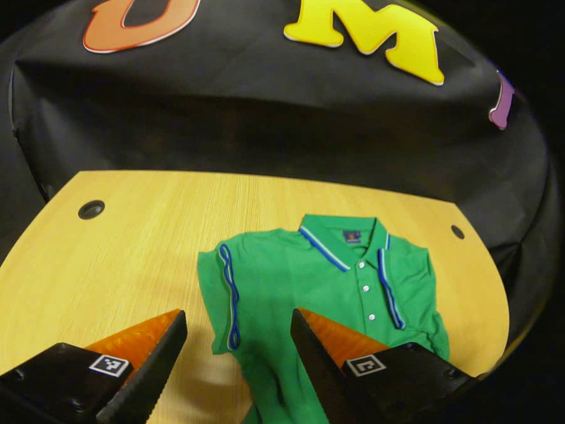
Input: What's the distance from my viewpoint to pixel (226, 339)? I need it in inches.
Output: 6.7 in
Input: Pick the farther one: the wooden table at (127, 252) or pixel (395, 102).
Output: pixel (395, 102)
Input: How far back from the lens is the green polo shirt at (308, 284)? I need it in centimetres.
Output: 23.8 cm
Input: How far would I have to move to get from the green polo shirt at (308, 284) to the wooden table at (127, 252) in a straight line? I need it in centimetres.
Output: 24.8 cm
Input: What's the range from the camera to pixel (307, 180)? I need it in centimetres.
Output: 44.5 cm
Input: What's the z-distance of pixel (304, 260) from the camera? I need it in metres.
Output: 0.266 m
